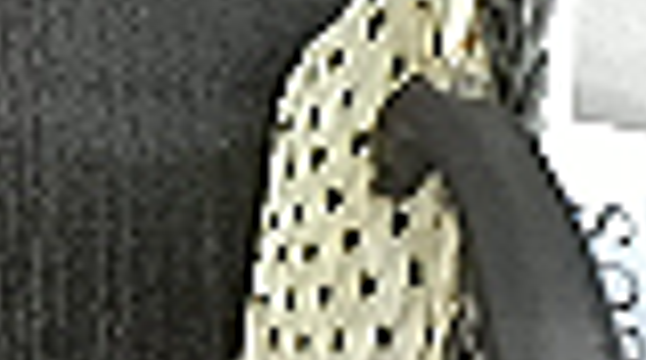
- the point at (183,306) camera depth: 283 mm
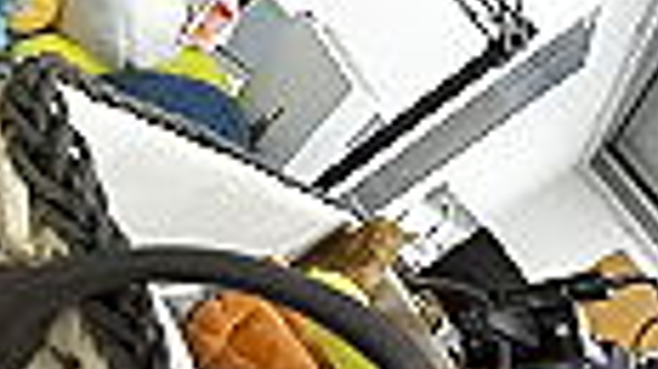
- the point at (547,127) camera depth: 2582 mm
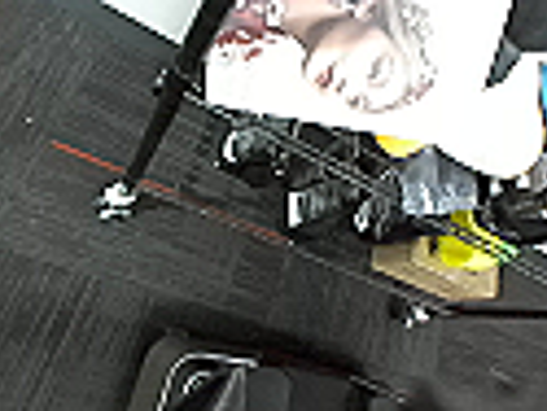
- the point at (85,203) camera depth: 867 mm
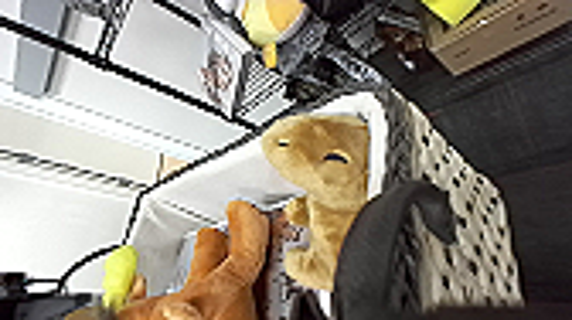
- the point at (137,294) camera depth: 365 mm
